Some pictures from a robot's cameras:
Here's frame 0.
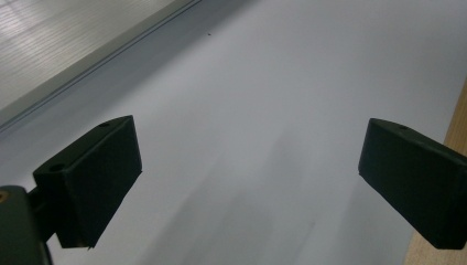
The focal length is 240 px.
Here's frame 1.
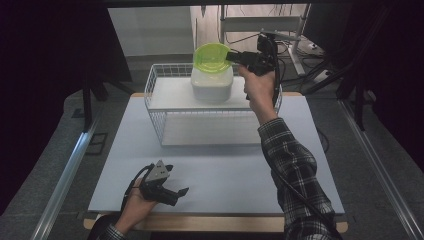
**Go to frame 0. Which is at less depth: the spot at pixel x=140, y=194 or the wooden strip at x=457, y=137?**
spot at pixel x=140, y=194

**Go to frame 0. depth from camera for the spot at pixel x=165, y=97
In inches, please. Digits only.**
7.0

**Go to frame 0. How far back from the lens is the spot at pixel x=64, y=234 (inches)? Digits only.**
2.5

